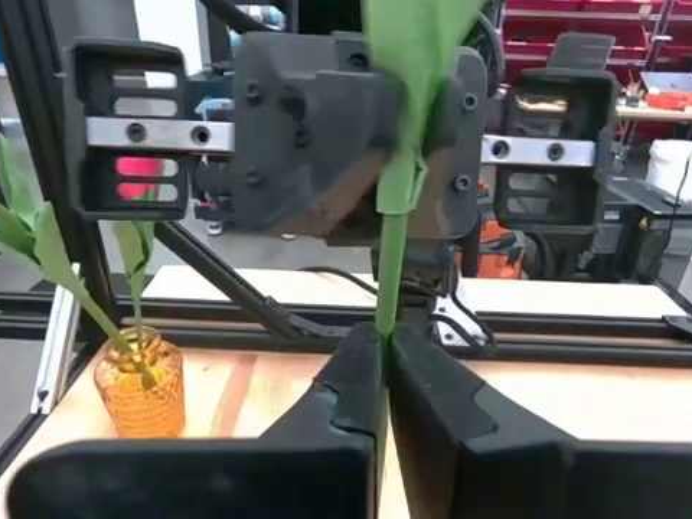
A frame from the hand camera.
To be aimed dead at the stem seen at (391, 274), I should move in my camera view up.
